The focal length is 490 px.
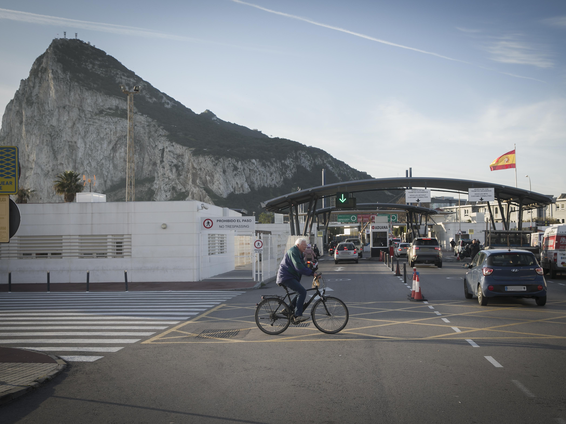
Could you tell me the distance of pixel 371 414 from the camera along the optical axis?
16.1ft

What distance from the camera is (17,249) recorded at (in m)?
24.8

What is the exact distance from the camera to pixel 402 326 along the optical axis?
999 centimetres

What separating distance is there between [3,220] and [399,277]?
66.5 feet

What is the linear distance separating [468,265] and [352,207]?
95.9 feet

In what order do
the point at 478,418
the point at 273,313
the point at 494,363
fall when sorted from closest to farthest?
the point at 478,418 → the point at 494,363 → the point at 273,313

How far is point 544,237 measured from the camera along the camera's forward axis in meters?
24.8

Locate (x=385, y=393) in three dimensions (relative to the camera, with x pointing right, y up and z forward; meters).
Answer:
(1.17, -2.07, 5.55)

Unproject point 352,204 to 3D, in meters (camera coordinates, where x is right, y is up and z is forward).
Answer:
(6.01, 0.66, 42.44)

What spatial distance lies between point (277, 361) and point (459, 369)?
8.46 ft

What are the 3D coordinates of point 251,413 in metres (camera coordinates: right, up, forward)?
(-0.32, -2.05, 5.00)

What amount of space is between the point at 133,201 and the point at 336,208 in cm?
3512

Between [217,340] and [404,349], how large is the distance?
11.1ft

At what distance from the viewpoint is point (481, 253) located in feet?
46.8

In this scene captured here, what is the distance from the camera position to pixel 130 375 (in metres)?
6.77

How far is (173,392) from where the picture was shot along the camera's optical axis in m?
5.87

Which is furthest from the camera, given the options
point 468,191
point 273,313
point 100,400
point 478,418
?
point 468,191

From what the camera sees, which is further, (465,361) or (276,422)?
(465,361)

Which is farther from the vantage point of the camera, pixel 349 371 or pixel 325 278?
pixel 325 278

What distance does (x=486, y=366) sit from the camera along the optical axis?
6.70 metres

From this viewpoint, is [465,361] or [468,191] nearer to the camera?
[465,361]

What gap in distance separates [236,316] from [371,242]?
123 ft

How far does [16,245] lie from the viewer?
2487 cm
